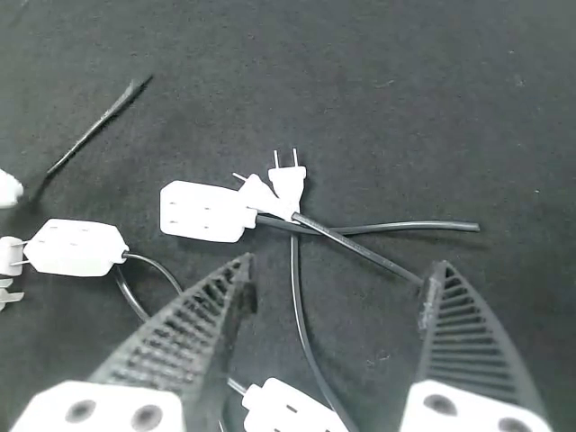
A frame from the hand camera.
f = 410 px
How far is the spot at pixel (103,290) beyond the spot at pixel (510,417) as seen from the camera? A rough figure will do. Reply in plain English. Just about 173 millimetres.
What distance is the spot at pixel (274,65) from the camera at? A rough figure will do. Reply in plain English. Looks like 306 millimetres.
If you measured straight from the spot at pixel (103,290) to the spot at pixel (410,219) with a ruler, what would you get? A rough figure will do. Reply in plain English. My estimate is 192 millimetres.
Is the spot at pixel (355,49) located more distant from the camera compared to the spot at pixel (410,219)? yes
